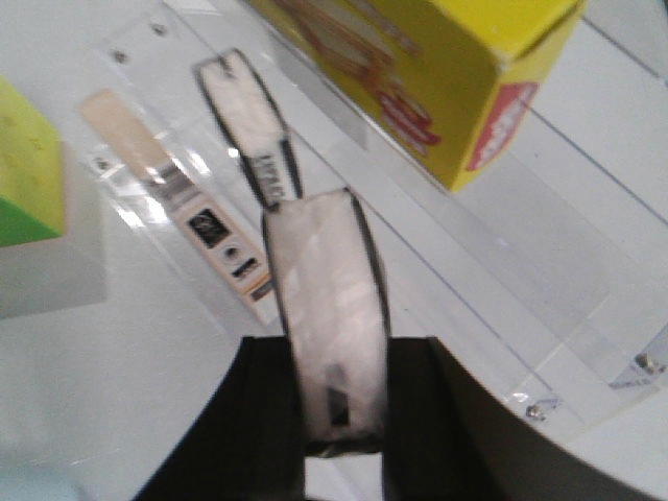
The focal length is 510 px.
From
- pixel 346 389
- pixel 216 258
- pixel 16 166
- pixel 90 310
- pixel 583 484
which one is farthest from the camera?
pixel 90 310

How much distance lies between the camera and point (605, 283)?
1.185 feet

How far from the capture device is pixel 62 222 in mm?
375

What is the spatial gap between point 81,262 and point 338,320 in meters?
0.32

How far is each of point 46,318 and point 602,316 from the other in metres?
0.38

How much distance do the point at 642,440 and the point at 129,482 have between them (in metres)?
0.32

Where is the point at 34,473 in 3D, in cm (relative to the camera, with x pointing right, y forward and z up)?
(-18.2, 31.8, -14.5)

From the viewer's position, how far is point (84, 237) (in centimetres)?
37.3

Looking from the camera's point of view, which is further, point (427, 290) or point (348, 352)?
point (427, 290)

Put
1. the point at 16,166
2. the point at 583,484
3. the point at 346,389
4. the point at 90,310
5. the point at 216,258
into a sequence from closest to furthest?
1. the point at 583,484
2. the point at 346,389
3. the point at 216,258
4. the point at 16,166
5. the point at 90,310

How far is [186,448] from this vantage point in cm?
7.9

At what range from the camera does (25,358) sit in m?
0.34

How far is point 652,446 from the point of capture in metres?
0.32

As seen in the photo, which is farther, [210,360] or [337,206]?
[210,360]

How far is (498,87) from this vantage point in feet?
0.49

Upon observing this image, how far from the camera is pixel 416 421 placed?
0.282 ft

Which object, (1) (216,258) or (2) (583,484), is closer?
(2) (583,484)

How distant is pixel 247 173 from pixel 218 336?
147 mm

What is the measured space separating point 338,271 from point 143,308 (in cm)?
28.8

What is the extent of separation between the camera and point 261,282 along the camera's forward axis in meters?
0.27

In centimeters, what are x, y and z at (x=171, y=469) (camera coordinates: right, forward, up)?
(-2.3, 7.5, -3.3)

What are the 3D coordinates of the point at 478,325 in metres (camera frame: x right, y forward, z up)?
(0.101, 0.351, -0.059)

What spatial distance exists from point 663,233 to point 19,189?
43.8 centimetres
